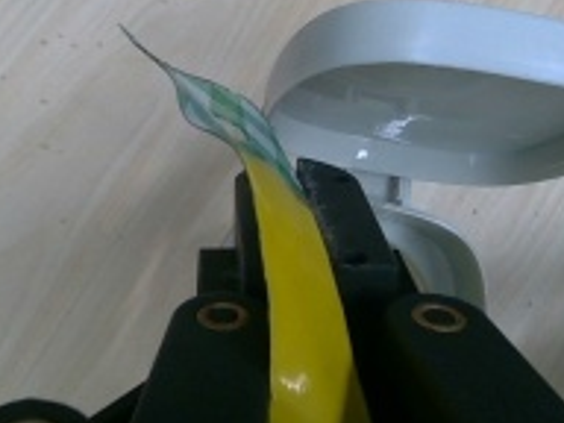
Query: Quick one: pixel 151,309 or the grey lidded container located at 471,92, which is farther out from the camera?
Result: pixel 151,309
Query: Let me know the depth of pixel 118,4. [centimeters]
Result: 27.0 cm
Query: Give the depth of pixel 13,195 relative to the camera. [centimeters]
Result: 25.7 cm
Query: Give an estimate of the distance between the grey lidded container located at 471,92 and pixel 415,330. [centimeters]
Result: 8.0 cm
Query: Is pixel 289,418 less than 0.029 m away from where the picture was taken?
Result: no
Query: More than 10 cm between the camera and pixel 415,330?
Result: no
